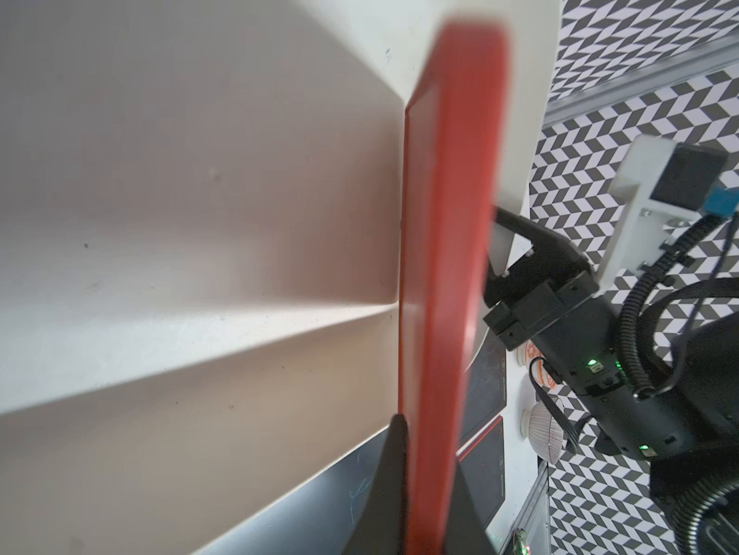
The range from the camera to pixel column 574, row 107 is 23.6 inches.
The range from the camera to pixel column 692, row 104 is 20.7 inches.
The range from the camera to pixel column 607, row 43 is 18.4 inches.
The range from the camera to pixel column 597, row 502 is 28.4 inches.
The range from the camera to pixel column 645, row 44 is 18.8 inches.
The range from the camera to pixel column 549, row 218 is 26.9 inches.
